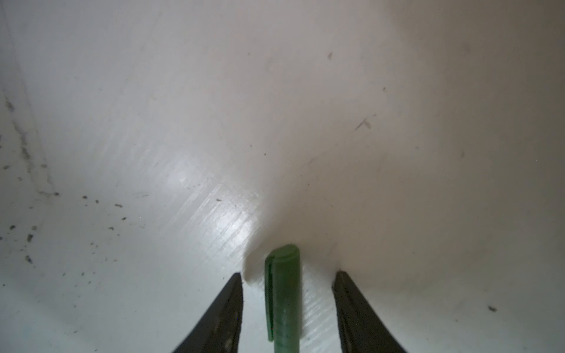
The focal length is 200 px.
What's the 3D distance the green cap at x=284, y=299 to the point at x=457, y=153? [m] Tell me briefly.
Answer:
I get 0.095 meters.
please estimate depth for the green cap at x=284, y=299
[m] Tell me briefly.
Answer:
0.092 meters from the camera.
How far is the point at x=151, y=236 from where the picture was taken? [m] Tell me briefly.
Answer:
Close to 0.099 meters.
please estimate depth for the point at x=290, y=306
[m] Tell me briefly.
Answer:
It's 0.093 meters away.
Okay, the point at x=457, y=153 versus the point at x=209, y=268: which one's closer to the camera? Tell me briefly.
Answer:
That's the point at x=457, y=153.
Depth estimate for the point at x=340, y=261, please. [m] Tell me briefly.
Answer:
The point at x=340, y=261 sits about 0.096 meters away.
